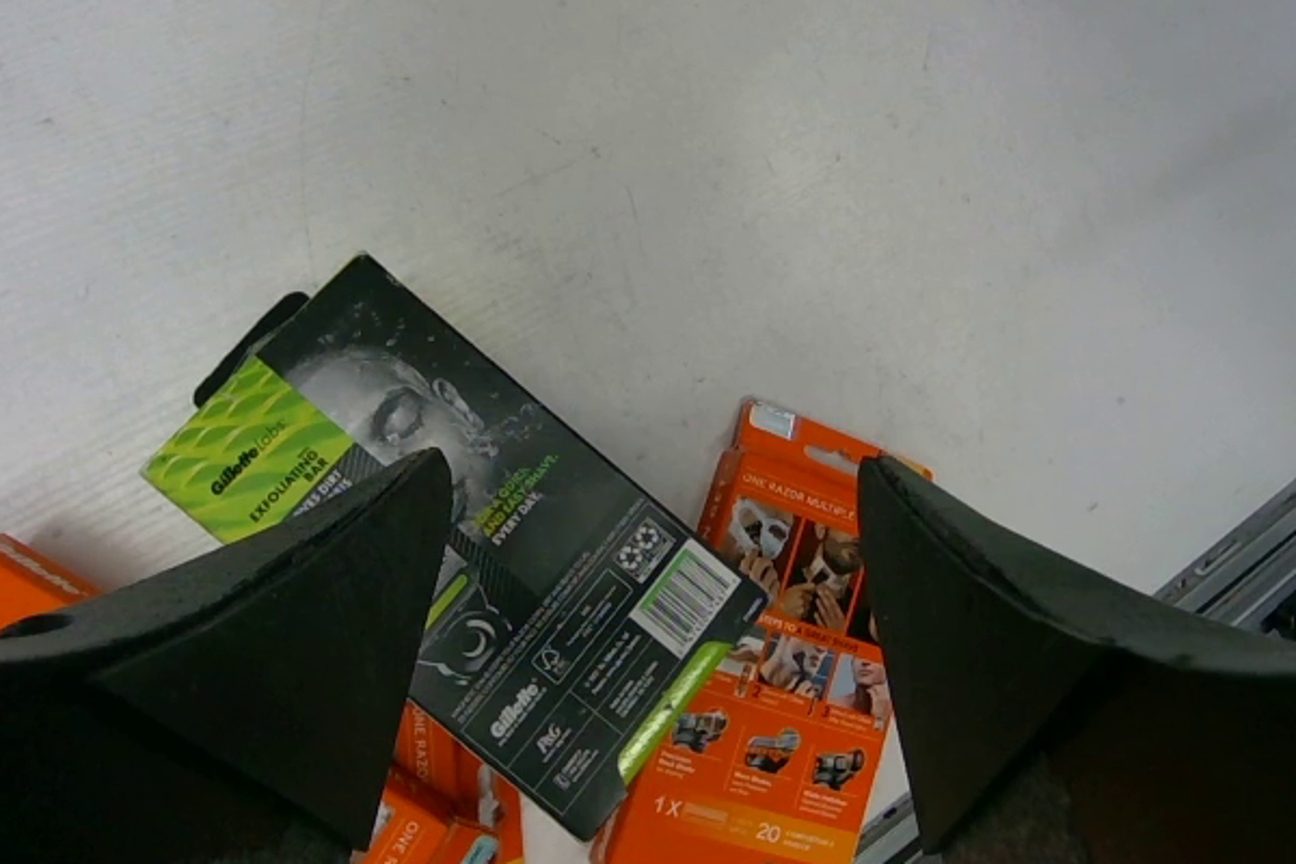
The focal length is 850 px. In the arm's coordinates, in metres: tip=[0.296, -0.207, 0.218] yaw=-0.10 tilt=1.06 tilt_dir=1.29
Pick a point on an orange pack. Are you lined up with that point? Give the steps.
Orange pack: pixel (754, 791)
Where the gripper would land if lowered vertically: (549, 478)
Error right in the picture: about 0.091 m
Error up in the picture: about -0.122 m
Picture right, in the arm's axes = (cos(yaw), sin(yaw)) = (cos(-0.10), sin(-0.10)) = (0.995, -0.100)
Picture up, in the arm's axes = (-sin(yaw), cos(yaw)) = (0.100, 0.995)
Move = error right * picture right + error up * picture up = 0.091 * (0.995, -0.100) + (-0.122) * (0.100, 0.995) = (0.078, -0.130) m
Target = tip + move = (0.296, -0.207) + (0.078, -0.130) = (0.374, -0.337) m
Length of the move = sqrt(0.078^2 + (-0.130)^2) = 0.152 m
Lined up (within 0.02 m)? 0.152 >= 0.02, so no
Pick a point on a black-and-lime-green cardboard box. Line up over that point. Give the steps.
Black-and-lime-green cardboard box: pixel (586, 614)
Where the gripper would land if lowered vertically: (549, 478)
Error right in the picture: about 0.012 m
Error up in the picture: about -0.044 m
Picture right, in the arm's axes = (cos(yaw), sin(yaw)) = (cos(-0.10), sin(-0.10)) = (0.995, -0.100)
Picture up, in the arm's axes = (-sin(yaw), cos(yaw)) = (0.100, 0.995)
Move = error right * picture right + error up * picture up = 0.012 * (0.995, -0.100) + (-0.044) * (0.100, 0.995) = (0.008, -0.045) m
Target = tip + move = (0.296, -0.207) + (0.008, -0.045) = (0.304, -0.252) m
Length of the move = sqrt(0.008^2 + (-0.045)^2) = 0.046 m
Lined up before moving (within 0.02 m)? 0.046 >= 0.02, so no
